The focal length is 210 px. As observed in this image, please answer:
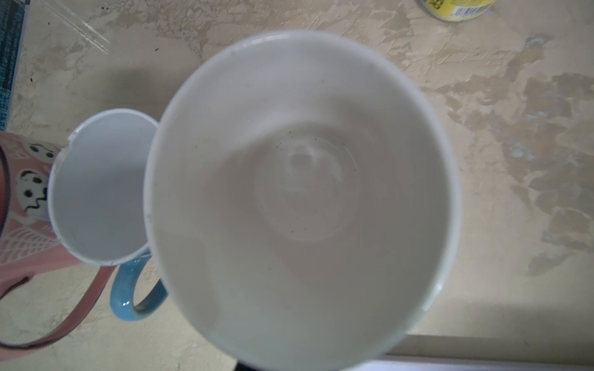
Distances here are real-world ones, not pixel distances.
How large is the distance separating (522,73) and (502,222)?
131 mm

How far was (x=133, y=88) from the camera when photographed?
0.801 ft

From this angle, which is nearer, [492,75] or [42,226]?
[42,226]

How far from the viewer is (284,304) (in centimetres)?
8.0

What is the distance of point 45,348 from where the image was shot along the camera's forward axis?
0.725 ft

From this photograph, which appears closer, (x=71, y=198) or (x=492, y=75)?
(x=71, y=198)

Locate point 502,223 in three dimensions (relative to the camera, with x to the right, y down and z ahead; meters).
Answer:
(0.189, 0.036, 0.180)

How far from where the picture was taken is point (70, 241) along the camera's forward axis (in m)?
0.12

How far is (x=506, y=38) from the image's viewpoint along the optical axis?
0.651ft

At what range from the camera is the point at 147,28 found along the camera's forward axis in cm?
25.2

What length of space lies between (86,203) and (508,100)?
1.151ft

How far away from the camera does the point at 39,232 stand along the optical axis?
118mm

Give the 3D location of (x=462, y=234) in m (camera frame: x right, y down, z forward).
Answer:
(0.156, 0.045, 0.183)

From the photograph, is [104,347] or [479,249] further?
[104,347]

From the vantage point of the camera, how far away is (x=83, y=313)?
15.2 cm

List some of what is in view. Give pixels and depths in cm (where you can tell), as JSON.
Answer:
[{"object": "pink mug", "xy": [19, 209]}, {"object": "blue-handled mug", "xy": [100, 186], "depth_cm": 14.5}]

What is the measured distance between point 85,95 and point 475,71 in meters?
0.43

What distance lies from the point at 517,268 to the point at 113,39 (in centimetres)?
47.7
